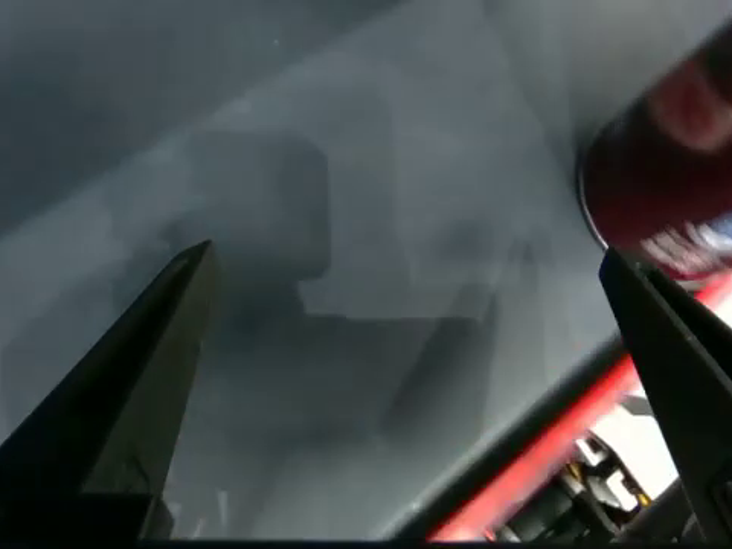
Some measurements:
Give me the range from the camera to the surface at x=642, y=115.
14.1 centimetres
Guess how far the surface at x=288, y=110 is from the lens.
17.0 centimetres
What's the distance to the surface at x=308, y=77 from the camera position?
17.4 centimetres
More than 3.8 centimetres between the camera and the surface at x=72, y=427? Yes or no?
Yes
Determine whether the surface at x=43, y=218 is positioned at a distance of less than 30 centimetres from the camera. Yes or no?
Yes
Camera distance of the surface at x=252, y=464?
14.2 centimetres
